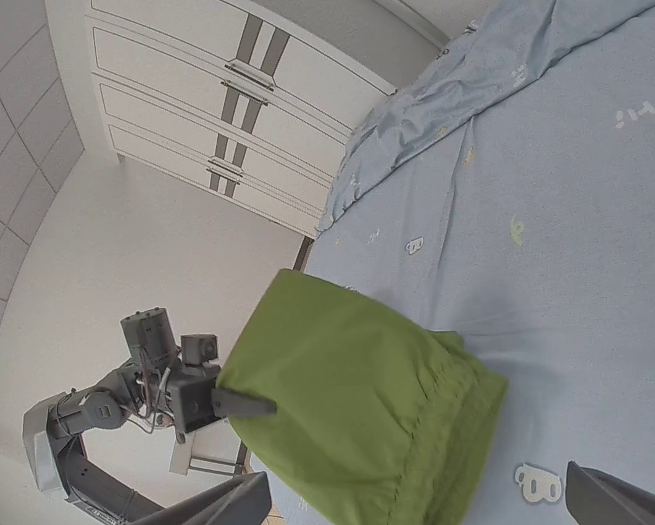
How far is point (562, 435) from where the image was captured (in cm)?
19.2

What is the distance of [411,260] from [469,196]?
0.154 metres

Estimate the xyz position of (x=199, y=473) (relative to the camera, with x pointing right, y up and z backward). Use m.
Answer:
(-1.438, -2.075, -2.857)

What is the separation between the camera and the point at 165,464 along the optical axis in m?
2.788

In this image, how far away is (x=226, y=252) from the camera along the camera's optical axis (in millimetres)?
3373

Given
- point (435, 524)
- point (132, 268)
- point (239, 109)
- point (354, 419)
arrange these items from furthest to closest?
1. point (132, 268)
2. point (239, 109)
3. point (354, 419)
4. point (435, 524)

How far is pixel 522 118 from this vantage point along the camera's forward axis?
1.449ft

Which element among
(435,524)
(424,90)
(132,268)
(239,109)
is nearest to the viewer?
(435,524)

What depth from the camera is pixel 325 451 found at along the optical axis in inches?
9.89

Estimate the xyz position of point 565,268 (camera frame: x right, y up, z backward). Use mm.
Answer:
(235, 2, -265)

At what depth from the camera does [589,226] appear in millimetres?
257

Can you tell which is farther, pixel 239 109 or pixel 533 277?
pixel 239 109

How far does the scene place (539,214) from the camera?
1.079 feet

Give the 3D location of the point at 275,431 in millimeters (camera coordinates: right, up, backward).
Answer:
(-54, -153, -276)

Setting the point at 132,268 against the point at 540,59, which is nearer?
the point at 540,59

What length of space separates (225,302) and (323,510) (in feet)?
10.539

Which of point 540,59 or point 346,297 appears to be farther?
point 540,59

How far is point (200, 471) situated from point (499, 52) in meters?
3.818

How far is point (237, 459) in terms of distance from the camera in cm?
313.4

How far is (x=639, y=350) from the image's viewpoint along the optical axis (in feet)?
0.538

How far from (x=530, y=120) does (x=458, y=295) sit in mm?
302

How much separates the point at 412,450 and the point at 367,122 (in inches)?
47.94

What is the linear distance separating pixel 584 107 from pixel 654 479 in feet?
1.430
